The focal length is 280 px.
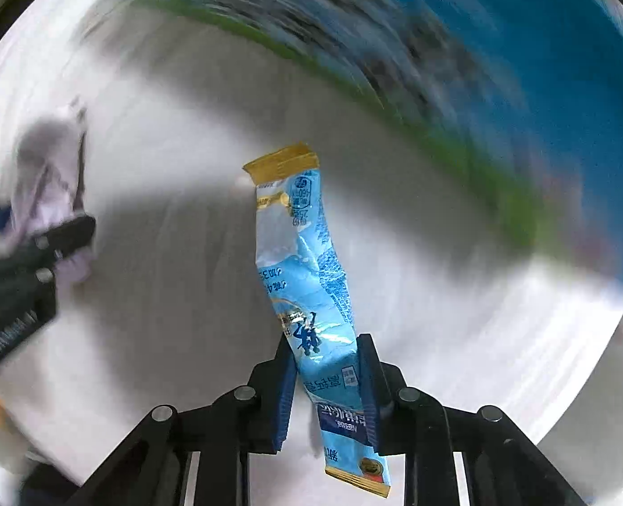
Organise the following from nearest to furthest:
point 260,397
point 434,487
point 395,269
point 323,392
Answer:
point 434,487 < point 260,397 < point 323,392 < point 395,269

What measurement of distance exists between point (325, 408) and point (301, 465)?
2.02 inches

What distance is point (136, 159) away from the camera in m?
0.11

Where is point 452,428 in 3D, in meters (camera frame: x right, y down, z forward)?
(0.038, 0.048, 0.057)

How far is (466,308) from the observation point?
0.12 m

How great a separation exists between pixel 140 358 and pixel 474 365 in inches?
6.65

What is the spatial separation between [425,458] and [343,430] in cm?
5.6

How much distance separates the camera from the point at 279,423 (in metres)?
0.06

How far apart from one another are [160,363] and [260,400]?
2.71 inches

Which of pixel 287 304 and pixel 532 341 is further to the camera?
pixel 532 341

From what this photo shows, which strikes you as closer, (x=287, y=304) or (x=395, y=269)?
(x=287, y=304)

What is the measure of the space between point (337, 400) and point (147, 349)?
89 mm

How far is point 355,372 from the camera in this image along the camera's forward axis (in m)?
0.09

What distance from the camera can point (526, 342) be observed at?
0.387 ft

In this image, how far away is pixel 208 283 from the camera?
109 millimetres

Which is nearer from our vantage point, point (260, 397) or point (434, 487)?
point (434, 487)

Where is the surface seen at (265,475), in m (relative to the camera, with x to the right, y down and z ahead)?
(-0.027, 0.117, 0.109)

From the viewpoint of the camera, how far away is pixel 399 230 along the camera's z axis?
0.12 meters

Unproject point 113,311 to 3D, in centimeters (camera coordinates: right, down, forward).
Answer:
(-9.6, 2.6, 10.5)

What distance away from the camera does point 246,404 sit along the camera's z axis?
0.214 ft

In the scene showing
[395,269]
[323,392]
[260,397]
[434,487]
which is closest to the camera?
[434,487]

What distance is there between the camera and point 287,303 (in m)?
0.09

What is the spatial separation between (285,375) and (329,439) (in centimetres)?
4.5
